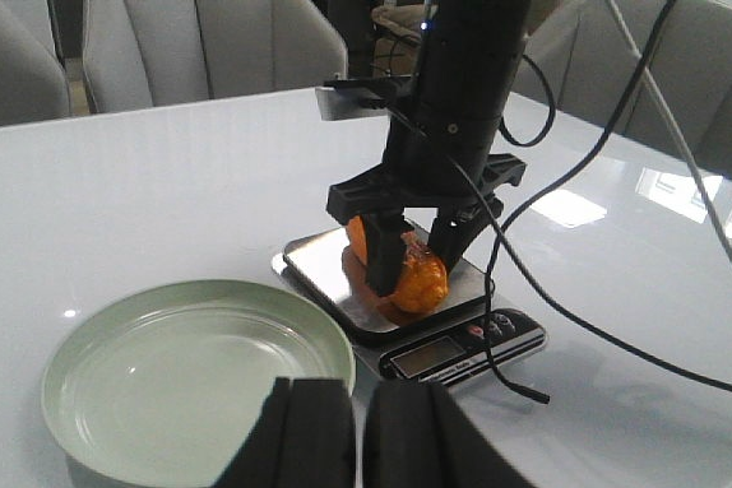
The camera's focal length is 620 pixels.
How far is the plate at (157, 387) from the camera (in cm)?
42.3
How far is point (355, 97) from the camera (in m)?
0.419
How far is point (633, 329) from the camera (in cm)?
54.1
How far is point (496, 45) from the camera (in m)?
0.346
